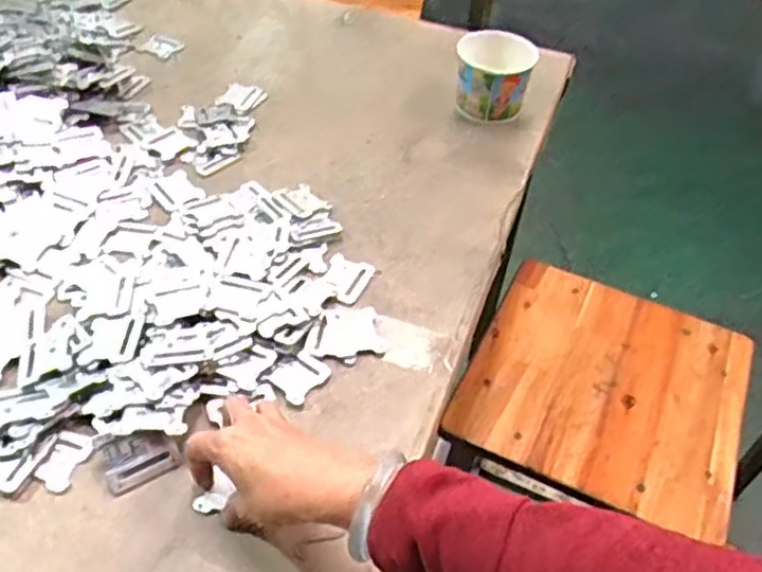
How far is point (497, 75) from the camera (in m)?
0.804
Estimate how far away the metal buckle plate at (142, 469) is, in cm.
50.7
